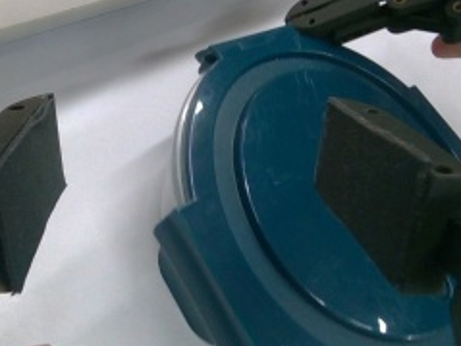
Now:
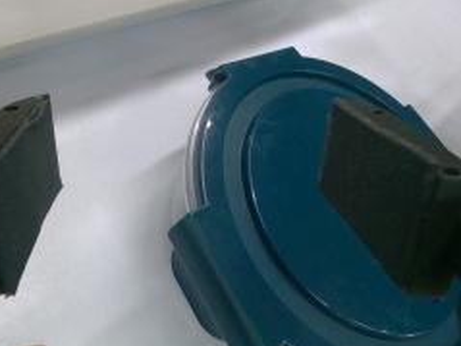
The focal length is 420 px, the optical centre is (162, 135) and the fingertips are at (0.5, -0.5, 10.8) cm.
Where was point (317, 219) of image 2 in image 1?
[316, 210]
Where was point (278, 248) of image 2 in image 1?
[273, 243]
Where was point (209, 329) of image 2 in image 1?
[198, 331]
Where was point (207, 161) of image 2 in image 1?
[195, 151]
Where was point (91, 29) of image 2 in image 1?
[73, 14]
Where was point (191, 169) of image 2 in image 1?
[179, 161]
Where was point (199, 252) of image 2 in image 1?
[187, 252]
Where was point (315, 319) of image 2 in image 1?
[312, 321]
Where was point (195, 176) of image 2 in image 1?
[183, 169]
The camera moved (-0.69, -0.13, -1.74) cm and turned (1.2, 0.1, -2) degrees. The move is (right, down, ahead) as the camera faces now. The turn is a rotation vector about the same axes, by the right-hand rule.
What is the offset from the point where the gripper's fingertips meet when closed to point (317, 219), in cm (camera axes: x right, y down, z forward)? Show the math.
Match in image 1: (316, 210)
Lens distortion: small
Corrected for the turn = (316, 210) rotated by (-1.2, -0.1, 2) degrees = (313, 224)
Parallax in y = 224 − 219 = 5 px, too small to triangulate
Estimated depth ≈ 16.0 cm
Right of the camera = (x − centre x) × depth ÷ focal length = (317 − 162) × 16.0 ÷ 420 = 5.9 cm
Down from the camera = (y − centre y) × depth ÷ focal length = (219 − 135) × 16.0 ÷ 420 = 3.2 cm
From the fingertips = (right, down, depth) − fingertips = (5.9, 3.2, 16.0) − (0.5, -0.5, 10.8) = (5.4, 3.7, 5.2) cm
Would closing now pinch that exact spot? no
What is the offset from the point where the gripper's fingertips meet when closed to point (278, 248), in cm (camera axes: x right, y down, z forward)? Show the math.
Match in image 1: (273, 243)
Lens distortion: small, but the shift is too small to rely on once the turn is undone
Estimated depth ≈ 14.7 cm
Right of the camera = (x − centre x) × depth ÷ focal length = (278 − 162) × 14.7 ÷ 420 = 4.1 cm
Down from the camera = (y − centre y) × depth ÷ focal length = (248 − 135) × 14.7 ÷ 420 = 4.0 cm
From the fingertips = (right, down, depth) − fingertips = (4.1, 4.0, 14.7) − (0.5, -0.5, 10.8) = (3.6, 4.5, 3.9) cm
Would closing now pinch that exact spot? no
